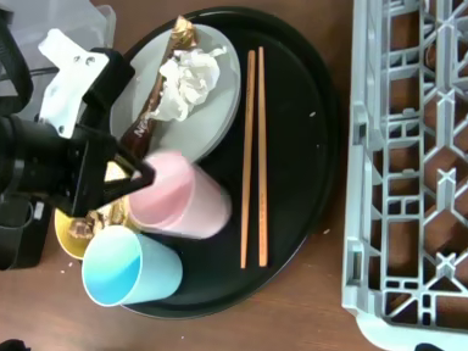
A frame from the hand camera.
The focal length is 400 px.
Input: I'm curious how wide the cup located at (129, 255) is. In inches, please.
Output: 3.9 in.
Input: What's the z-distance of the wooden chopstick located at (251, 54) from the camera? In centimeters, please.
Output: 44.0 cm.
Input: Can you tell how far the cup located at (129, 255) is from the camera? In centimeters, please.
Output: 41.4 cm.
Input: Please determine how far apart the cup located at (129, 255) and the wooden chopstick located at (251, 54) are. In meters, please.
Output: 0.258 m.
